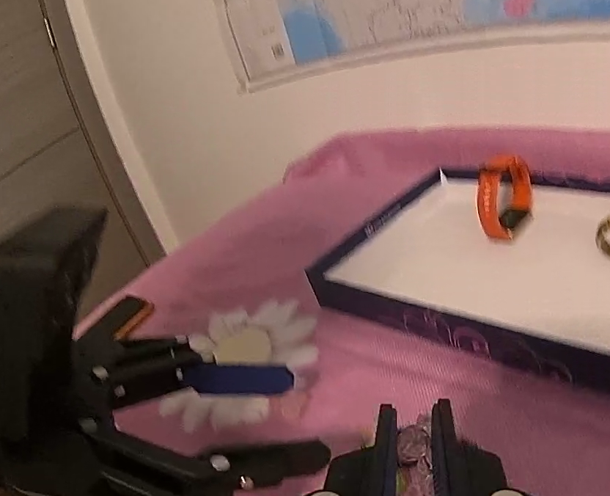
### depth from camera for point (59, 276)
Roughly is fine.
About 0.14 m.

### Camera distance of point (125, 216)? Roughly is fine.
About 1.37 m.

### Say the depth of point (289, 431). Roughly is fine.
About 0.24 m.

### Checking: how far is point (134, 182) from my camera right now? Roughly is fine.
About 1.38 m.

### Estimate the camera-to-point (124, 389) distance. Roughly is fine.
About 0.21 m.

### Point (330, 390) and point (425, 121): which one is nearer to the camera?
Point (330, 390).

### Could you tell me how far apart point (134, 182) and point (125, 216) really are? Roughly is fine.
About 0.11 m.

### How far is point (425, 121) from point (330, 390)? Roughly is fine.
About 0.38 m.

